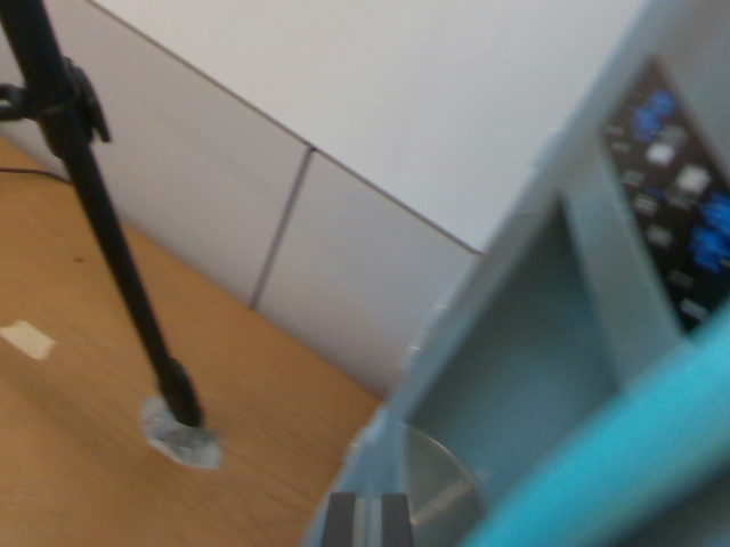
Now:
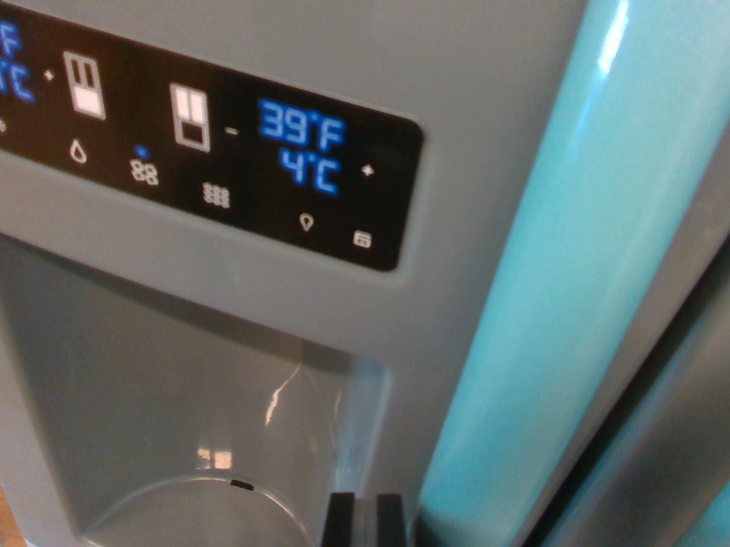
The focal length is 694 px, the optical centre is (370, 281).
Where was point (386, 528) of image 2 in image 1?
on the gripper
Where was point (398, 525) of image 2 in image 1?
on the gripper
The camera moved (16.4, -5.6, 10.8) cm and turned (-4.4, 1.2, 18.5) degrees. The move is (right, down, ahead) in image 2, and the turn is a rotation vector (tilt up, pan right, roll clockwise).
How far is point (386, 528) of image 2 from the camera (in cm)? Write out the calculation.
Same point in image 1: it moves with the camera, so can't triangulate
Depth ≈ 12.6 cm
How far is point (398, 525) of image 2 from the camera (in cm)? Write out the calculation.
Same point in image 1: it moves with the camera, so can't triangulate
Depth ≈ 12.8 cm
